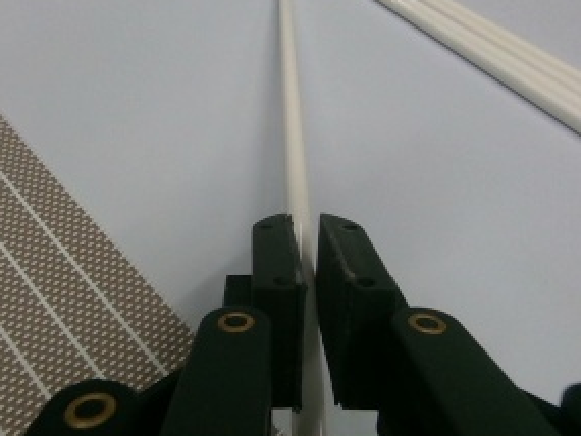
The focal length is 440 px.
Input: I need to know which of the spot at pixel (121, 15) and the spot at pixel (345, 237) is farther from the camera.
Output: the spot at pixel (121, 15)
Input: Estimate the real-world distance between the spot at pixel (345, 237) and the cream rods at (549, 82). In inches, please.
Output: 5.6 inches
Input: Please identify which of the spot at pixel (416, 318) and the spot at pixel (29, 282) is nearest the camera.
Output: the spot at pixel (416, 318)
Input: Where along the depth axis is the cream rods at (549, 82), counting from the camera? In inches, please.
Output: 7.2 inches
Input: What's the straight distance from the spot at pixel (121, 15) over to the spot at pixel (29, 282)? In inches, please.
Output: 4.7 inches
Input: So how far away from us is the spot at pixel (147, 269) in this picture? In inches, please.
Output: 5.1 inches
